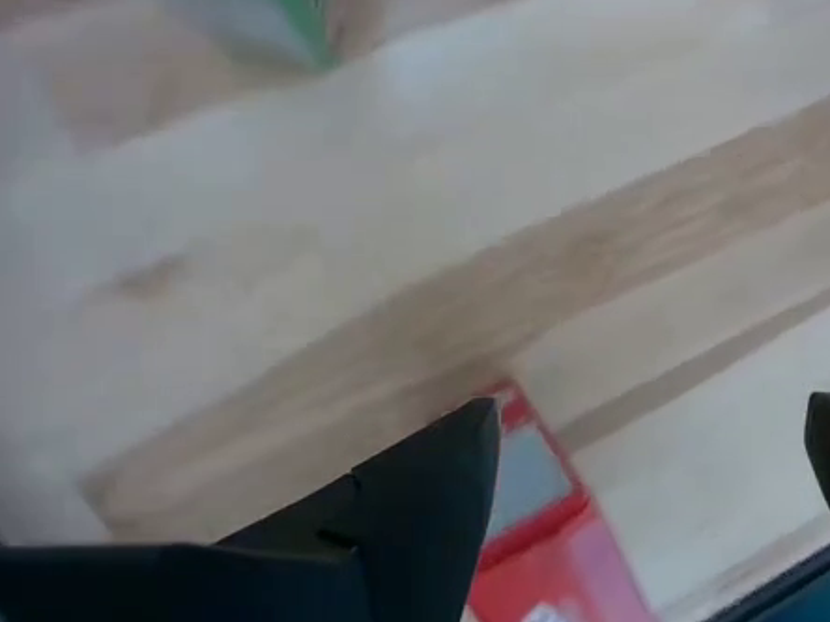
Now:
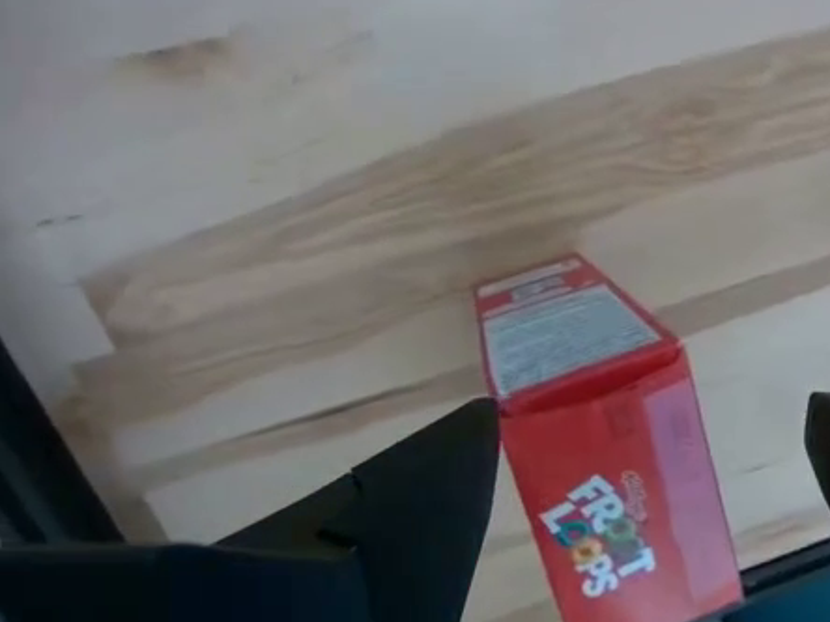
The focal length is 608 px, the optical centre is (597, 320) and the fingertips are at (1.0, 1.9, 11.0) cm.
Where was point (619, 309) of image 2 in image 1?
[542, 454]
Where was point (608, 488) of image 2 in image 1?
[552, 610]
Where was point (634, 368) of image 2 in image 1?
[548, 519]
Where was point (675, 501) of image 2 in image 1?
[605, 612]
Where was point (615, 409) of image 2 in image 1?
[548, 554]
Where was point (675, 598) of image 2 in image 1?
out of view
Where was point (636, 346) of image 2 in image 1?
[553, 502]
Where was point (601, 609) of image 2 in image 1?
out of view
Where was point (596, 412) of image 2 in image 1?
[534, 559]
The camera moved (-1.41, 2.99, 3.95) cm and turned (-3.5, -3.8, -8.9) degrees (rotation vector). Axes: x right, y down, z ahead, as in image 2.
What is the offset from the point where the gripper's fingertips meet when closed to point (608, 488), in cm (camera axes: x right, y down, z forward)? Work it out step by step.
Match in image 1: (552, 610)
Lens distortion: small
Without the rotation = (552, 610) rotated by (3.5, 3.8, 8.9) degrees = (553, 558)
Disparity in y = 558 − 488 = 70 px
Pixels from centre = 558 − 320 = 238 px
Depth = (focal length × move down − pixels from centre × move ahead) / disparity = (608 × 2.99 − 238 × 3.95) / 70 = (1817.92 − 940.1) / 70 = 877.82 / 70 = 12.5 cm
Right of the camera = (x − centre x) × depth / focal length = (608 − 597) × 12.5 / 608 = 0.2 cm
Down from the camera = (y − centre y) × depth / focal length = (488 − 320) × 12.5 / 608 = 3.5 cm
Offset = (right, down, depth) − fingertips = (0.2, 3.5, 12.5) − (1.0, 1.9, 11.0) = (-0.8, 1.6, 1.5) cm
Between the fingers? no
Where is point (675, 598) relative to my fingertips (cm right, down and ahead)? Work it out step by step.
Match in image 1: out of view, so can't triangulate
Depth ≈ 14.6 cm
Right of the camera = (x − centre x) × depth / focal length = (675 − 597) × 14.6 / 608 = 1.9 cm
Down from the camera = (y − centre y) × depth / focal length = (598 − 320) × 14.6 / 608 = 6.7 cm
Offset = (right, down, depth) − fingertips = (1.9, 6.7, 14.6) − (1.0, 1.9, 11.0) = (0.9, 4.8, 3.6) cm
Between the fingers? no
